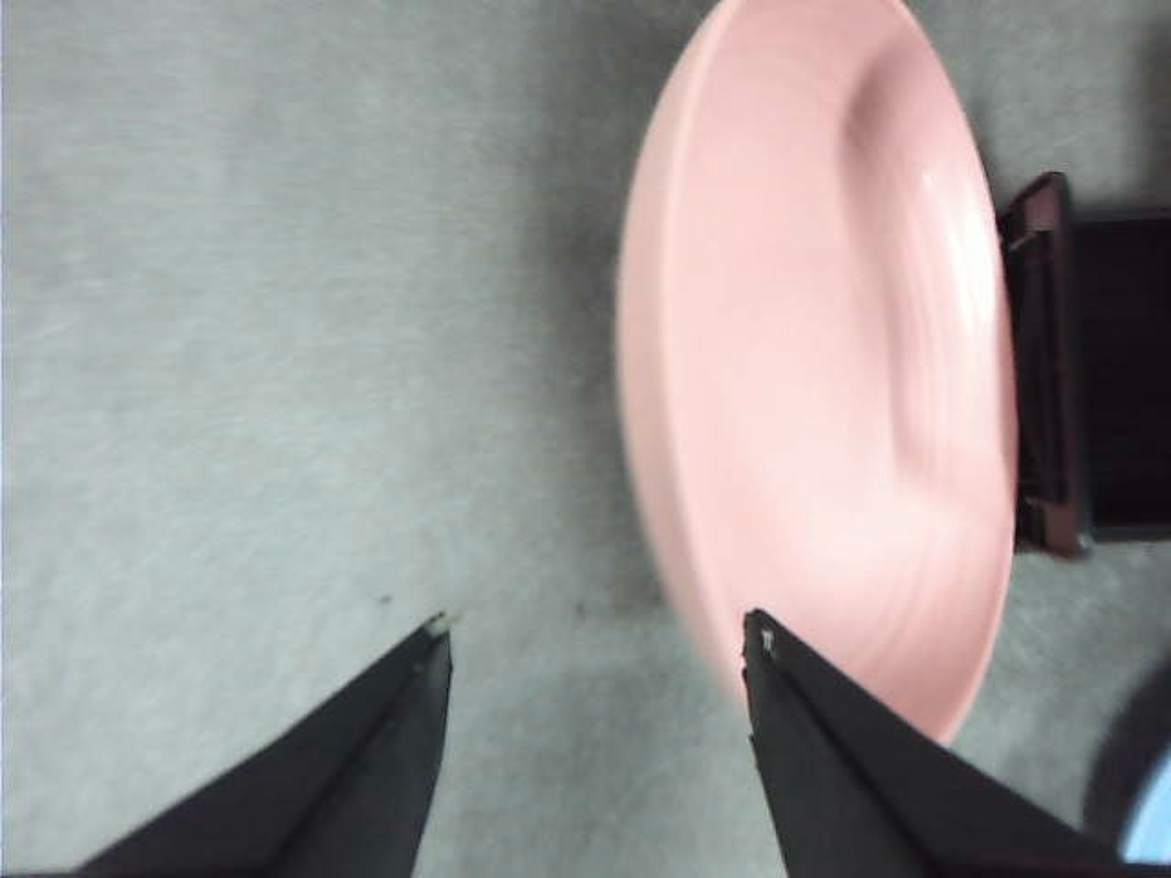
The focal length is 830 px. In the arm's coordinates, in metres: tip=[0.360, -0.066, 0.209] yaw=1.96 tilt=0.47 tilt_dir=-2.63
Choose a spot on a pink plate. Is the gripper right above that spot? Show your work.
Pink plate: pixel (818, 410)
Where the gripper would land: (634, 572)
Offset right in the picture ~ 0.059 m
Offset up in the picture ~ 0.052 m
Picture right, in the arm's axes = (cos(yaw), sin(yaw)) = (cos(1.96), sin(1.96)) = (-0.379, 0.925)
Picture up, in the arm's axes = (-sin(yaw), cos(yaw)) = (-0.925, -0.379)
Move = offset right * picture right + offset up * picture up = 0.059 * (-0.379, 0.925) + 0.052 * (-0.925, -0.379) = (-0.070, 0.035) m
New position = tip + move = (0.360, -0.066) + (-0.070, 0.035) = (0.290, -0.031) m
Length of the move = sqrt((-0.070)**2 + 0.035**2) = 0.078 m
Lined up (within 0.02 m)? 0.078 >= 0.02, so no
